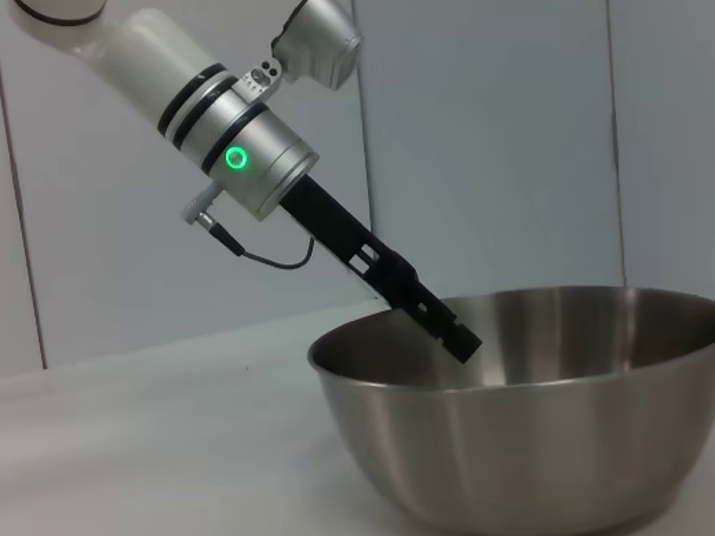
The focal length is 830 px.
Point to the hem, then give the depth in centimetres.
not found
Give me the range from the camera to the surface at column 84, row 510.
49.7cm
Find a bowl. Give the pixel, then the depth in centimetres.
column 550, row 436, 35.0cm
